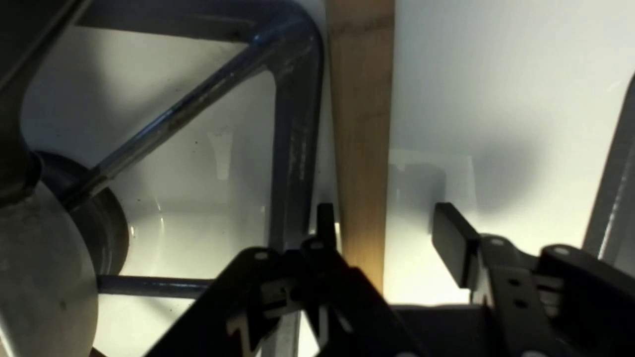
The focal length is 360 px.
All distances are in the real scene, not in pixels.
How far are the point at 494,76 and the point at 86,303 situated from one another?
0.19 meters

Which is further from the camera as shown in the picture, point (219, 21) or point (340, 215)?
point (340, 215)

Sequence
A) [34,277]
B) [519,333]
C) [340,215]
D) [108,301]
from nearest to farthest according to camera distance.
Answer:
[519,333]
[34,277]
[340,215]
[108,301]

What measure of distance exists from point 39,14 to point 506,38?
170mm

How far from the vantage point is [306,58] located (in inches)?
5.94

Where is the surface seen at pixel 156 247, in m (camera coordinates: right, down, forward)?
(-0.086, 0.035, 0.191)

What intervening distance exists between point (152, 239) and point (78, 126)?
6.5 cm

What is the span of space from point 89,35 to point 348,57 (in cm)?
11.2

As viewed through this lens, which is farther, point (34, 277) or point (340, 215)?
point (340, 215)

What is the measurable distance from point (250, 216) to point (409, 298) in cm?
9.5

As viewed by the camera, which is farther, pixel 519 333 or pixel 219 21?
pixel 219 21

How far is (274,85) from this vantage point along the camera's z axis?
0.556ft

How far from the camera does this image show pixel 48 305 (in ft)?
0.36

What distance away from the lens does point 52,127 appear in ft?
0.56

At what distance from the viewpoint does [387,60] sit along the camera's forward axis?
0.15 m

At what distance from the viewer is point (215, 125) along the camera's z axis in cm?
17.5

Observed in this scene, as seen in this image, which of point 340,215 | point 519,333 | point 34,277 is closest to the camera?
point 519,333

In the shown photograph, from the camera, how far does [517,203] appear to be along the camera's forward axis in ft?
0.60

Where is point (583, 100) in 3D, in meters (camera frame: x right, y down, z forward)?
(0.124, -0.038, 0.172)

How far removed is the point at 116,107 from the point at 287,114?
0.08 metres

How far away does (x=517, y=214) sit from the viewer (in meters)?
0.18

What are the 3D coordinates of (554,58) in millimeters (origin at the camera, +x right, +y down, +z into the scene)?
(107, -56, 167)

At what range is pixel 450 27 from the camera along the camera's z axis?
16.2 cm
